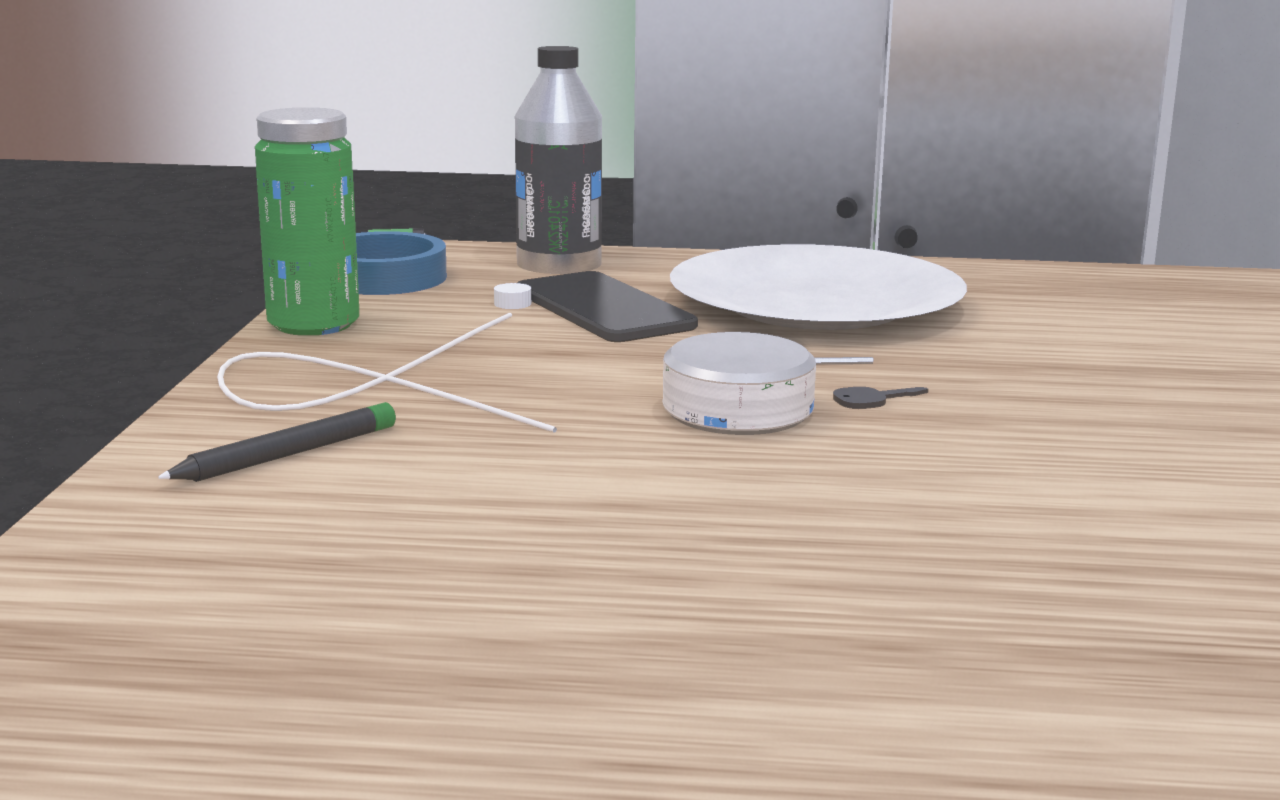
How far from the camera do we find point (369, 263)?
1.102 metres

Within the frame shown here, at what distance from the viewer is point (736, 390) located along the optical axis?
840mm

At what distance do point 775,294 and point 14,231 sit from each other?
412.4 centimetres

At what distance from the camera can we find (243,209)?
16.496 feet

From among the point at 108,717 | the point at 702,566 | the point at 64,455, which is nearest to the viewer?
the point at 108,717

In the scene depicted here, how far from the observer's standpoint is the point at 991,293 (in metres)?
1.133

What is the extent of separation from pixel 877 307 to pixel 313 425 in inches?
16.92

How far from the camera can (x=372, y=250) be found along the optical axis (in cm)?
118.3

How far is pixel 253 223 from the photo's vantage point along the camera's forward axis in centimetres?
484.4

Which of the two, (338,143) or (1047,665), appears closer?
(1047,665)

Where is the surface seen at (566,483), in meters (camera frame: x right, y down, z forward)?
(-0.037, 0.042, 0.785)

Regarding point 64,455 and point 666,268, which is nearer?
point 666,268

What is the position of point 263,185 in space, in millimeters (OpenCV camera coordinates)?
(-236, -135, 987)

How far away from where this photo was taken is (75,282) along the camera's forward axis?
417.0 centimetres

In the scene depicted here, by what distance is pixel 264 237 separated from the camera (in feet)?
3.284

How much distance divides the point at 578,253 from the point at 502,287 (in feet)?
0.326

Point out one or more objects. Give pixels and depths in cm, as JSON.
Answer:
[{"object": "cap", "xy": [512, 296], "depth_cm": 107.7}, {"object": "phone", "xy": [608, 306], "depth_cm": 105.9}]

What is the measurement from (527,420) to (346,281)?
0.215 m
